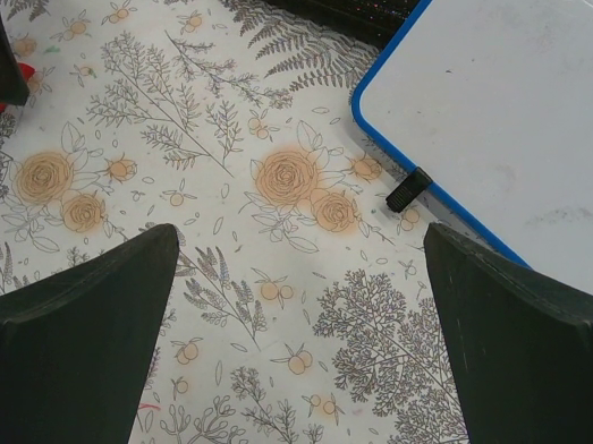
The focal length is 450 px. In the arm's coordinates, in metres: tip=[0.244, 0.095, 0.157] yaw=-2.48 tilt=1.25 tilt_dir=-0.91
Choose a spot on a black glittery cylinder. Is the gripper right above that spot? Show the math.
Black glittery cylinder: at (367, 10)
Spot straight below the gripper: (302, 291)
Gap right in the picture ≈ 0.045 m
Gap up in the picture ≈ 0.190 m
Picture right, in the arm's axes = (cos(yaw), sin(yaw)) = (cos(-2.48), sin(-2.48)) = (-0.789, -0.614)
Picture up, in the arm's axes = (-sin(yaw), cos(yaw)) = (0.614, -0.789)
Move = gap right × picture right + gap up × picture up = 0.045 × (-0.789, -0.614) + 0.190 × (0.614, -0.789) = (0.081, -0.178) m
New position = tip + move = (0.244, 0.095) + (0.081, -0.178) = (0.325, -0.083) m
Distance to move = √(0.081² + (-0.178)²) = 0.196 m
Lined up (within 0.02 m)? 0.196 ≥ 0.02, so no
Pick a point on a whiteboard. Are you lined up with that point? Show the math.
Whiteboard: at (519, 87)
Spot straight below the gripper: (302, 291)
Gap right in the picture ≈ 0.125 m
Gap up in the picture ≈ 0.105 m
Picture right, in the arm's axes = (cos(yaw), sin(yaw)) = (cos(-2.48), sin(-2.48)) = (-0.789, -0.614)
Picture up, in the arm's axes = (-sin(yaw), cos(yaw)) = (0.614, -0.789)
Move = gap right × picture right + gap up × picture up = 0.125 × (-0.789, -0.614) + 0.105 × (0.614, -0.789) = (-0.034, -0.160) m
New position = tip + move = (0.244, 0.095) + (-0.034, -0.160) = (0.210, -0.065) m
Distance to move = √((-0.034)² + (-0.160)²) = 0.164 m
Lined up (within 0.02 m)? 0.164 ≥ 0.02, so no
